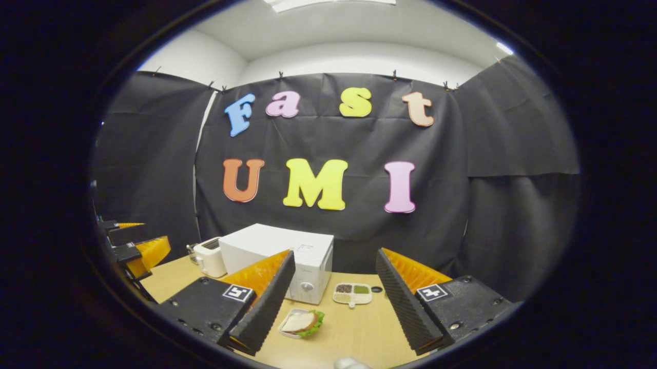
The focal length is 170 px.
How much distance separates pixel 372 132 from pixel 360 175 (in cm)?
29.0

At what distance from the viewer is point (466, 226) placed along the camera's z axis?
2.204 feet

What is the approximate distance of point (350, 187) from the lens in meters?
0.88

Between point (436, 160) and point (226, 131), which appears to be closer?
point (436, 160)

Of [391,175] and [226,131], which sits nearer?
[391,175]

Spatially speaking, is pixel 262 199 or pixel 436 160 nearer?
pixel 436 160

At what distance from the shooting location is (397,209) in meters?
0.81

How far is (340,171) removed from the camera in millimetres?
891

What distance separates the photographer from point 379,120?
845mm

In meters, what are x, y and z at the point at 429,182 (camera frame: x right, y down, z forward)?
(0.534, -0.036, 0.778)

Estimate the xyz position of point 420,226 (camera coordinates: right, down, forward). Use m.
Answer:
(0.491, 0.236, 0.781)

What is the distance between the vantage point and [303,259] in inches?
18.57

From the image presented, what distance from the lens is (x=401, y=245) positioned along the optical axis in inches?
31.64

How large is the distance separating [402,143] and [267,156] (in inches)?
31.27

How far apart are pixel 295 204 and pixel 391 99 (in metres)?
0.93

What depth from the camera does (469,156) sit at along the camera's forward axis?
672 millimetres

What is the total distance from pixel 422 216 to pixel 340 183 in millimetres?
499

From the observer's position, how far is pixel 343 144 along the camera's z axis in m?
0.88

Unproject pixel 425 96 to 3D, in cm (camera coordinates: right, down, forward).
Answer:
(61.2, -68.0, 77.1)

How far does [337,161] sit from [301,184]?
0.835 ft

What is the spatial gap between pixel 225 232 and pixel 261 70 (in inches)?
58.58
